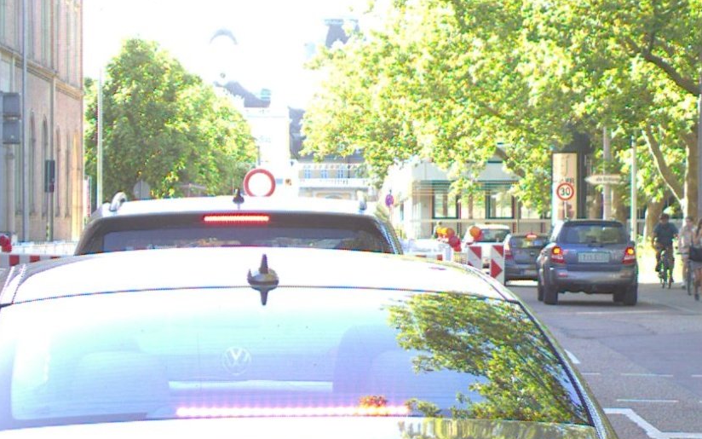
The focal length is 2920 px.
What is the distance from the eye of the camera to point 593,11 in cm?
6920

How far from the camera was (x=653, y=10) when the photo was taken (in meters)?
73.8

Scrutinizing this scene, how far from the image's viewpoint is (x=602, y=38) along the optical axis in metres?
78.4

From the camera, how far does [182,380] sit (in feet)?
20.7

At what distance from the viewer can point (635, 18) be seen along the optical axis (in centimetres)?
6873
